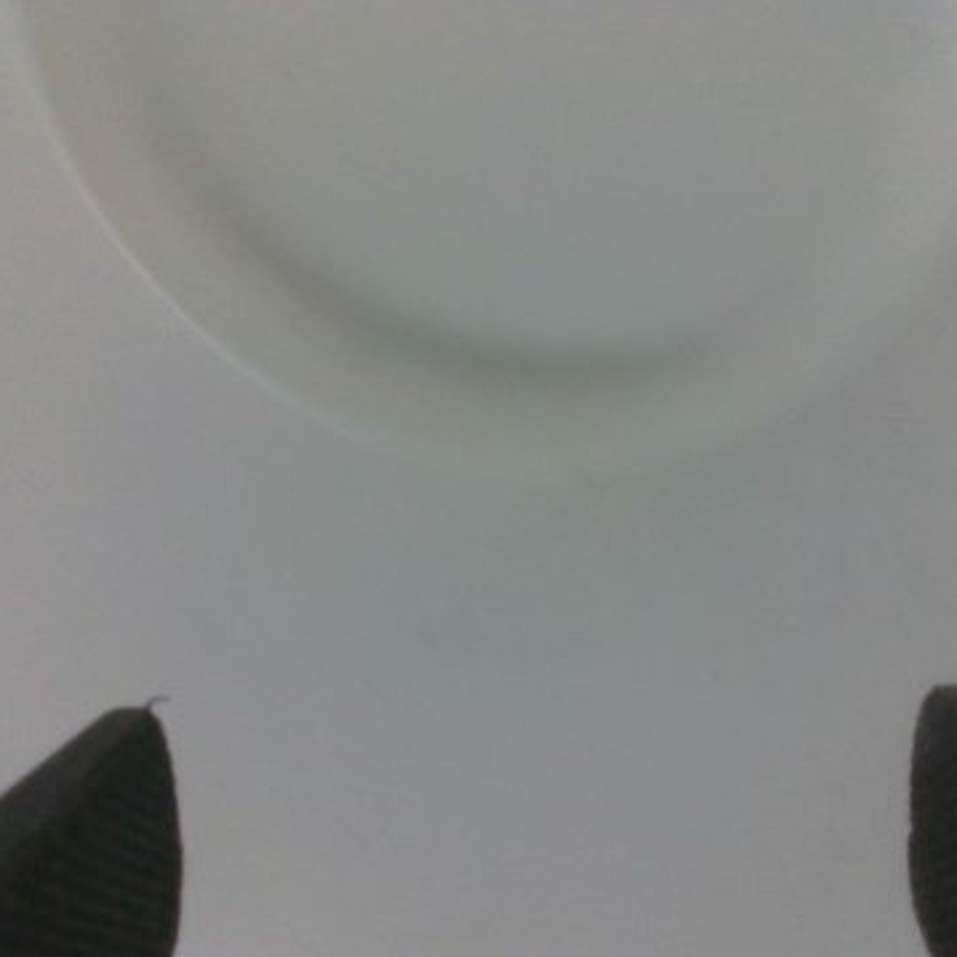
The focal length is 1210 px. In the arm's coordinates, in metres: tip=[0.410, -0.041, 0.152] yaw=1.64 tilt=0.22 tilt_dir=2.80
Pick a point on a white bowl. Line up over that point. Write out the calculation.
White bowl: at (531, 195)
Spot straight below the gripper: (467, 520)
Gap right in the picture: about 0.016 m
Gap up in the picture: about 0.066 m
Picture right, in the arm's axes = (cos(yaw), sin(yaw)) = (cos(1.64), sin(1.64)) = (-0.069, 0.998)
Picture up, in the arm's axes = (-sin(yaw), cos(yaw)) = (-0.998, -0.069)
Move = gap right * picture right + gap up * picture up = 0.016 * (-0.069, 0.998) + 0.066 * (-0.998, -0.069) = (-0.067, 0.011) m
Target = tip + move = (0.410, -0.041) + (-0.067, 0.011) = (0.343, -0.030) m
Distance to move = sqrt((-0.067)^2 + 0.011^2) = 0.068 m
Lined up to begin with (within 0.02 m)? 0.068 >= 0.02, so no
